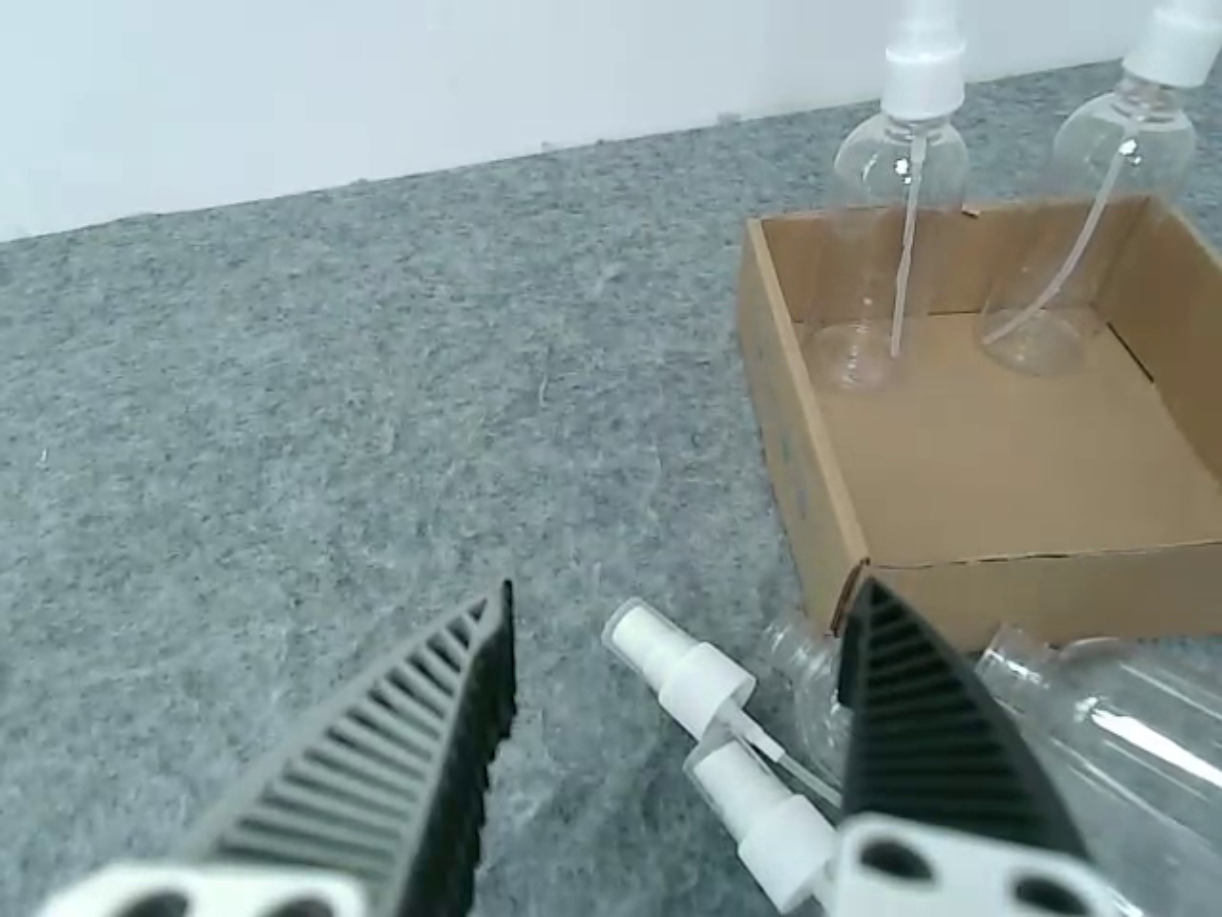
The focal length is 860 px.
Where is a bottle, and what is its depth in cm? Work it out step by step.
Pixel: (1121, 151)
Edges: (1052, 149), (1144, 200)
Size in pixels = √((1144 - 1052)² + (200 - 149)²) = 105 px
Physical size ≈ 3.4 cm
Depth = focal length · physical size / size in pixels = 860 · 3.4 / 105 = 27.8 cm
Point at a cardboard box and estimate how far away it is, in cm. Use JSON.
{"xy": [1051, 507], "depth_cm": 28.4}
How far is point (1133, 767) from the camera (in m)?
0.228
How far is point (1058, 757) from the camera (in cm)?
22.9
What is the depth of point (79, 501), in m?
0.301
